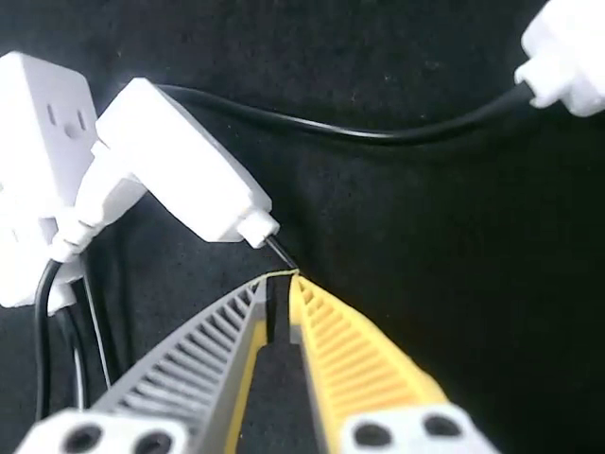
camera to the surface at (x=481, y=405) distance pls
Answer in centimetres. Answer in JSON.
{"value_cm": 12.0}
camera to the surface at (x=45, y=238) distance pls
Answer in centimetres. Answer in JSON.
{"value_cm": 14.0}
camera to the surface at (x=90, y=361) distance pls
Answer in centimetres. Answer in JSON.
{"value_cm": 15.3}
camera to the surface at (x=425, y=138) distance pls
Answer in centimetres. Answer in JSON.
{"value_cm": 12.2}
camera to the surface at (x=276, y=135) distance pls
Answer in centimetres. Answer in JSON.
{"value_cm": 13.7}
